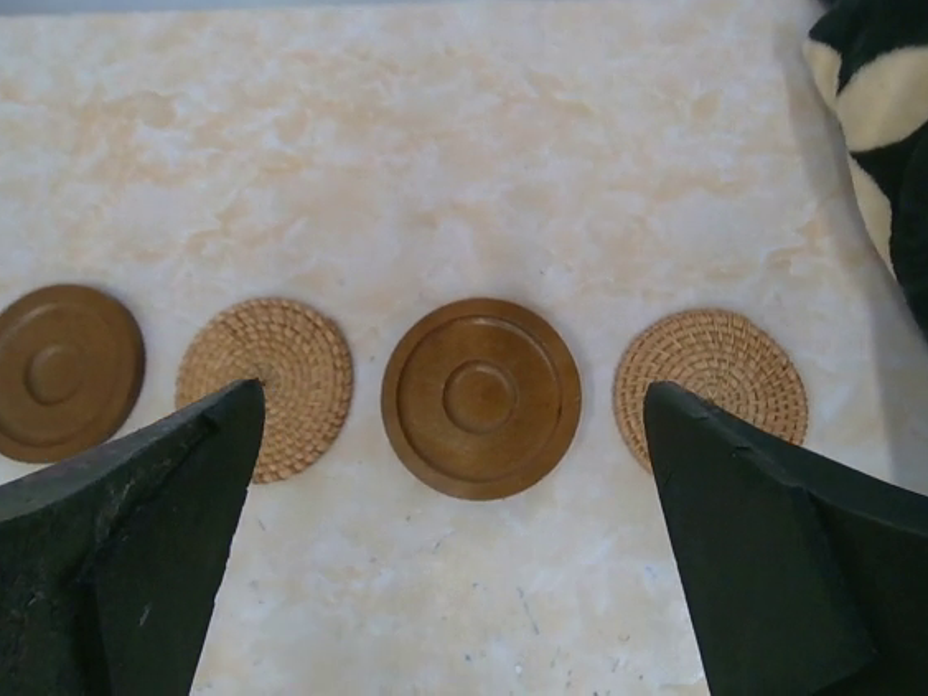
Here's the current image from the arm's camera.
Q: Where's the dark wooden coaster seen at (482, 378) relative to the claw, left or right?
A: right
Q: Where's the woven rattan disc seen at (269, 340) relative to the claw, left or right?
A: left
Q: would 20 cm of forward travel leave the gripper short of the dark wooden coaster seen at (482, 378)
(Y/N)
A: N
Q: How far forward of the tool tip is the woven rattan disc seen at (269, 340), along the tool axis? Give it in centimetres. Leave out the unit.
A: 14.8
